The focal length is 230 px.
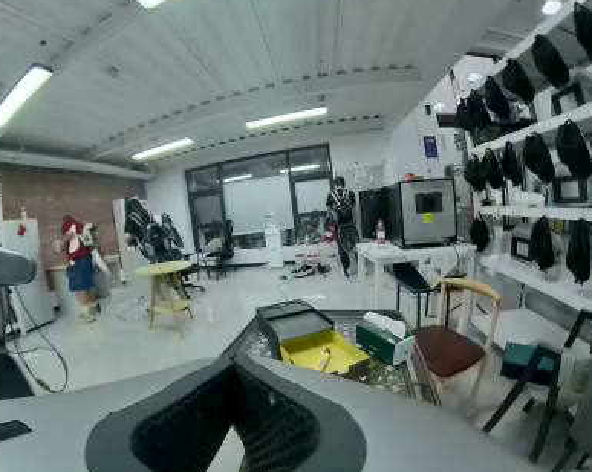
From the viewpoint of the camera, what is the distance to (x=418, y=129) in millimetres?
4633

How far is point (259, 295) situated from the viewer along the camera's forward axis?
314.4cm

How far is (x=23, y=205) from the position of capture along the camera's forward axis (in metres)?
1.93

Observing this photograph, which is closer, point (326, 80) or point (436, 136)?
point (326, 80)

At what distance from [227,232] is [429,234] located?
12.266ft

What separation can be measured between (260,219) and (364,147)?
2.67 metres

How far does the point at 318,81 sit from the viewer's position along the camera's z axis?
2870 millimetres

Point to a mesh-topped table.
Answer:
(406, 376)

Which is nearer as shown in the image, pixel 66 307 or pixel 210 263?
pixel 66 307

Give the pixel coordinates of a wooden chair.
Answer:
[455,350]

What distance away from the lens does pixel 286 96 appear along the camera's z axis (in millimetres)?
2911

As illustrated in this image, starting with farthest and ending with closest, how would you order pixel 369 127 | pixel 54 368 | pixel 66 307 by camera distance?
pixel 369 127
pixel 66 307
pixel 54 368

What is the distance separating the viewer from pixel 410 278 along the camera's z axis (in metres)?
2.08

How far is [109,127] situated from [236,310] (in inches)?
135.40

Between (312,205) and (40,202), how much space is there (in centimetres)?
519.3

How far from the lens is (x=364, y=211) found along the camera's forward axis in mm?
2264

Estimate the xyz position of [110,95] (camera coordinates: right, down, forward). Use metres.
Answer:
(-2.138, -1.808, 1.989)

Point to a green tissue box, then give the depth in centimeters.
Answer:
[393,342], 62.4 centimeters

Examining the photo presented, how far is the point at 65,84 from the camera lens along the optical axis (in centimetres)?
144.3

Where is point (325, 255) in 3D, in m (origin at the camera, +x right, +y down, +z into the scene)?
(0.582, 0.392, 4.695)
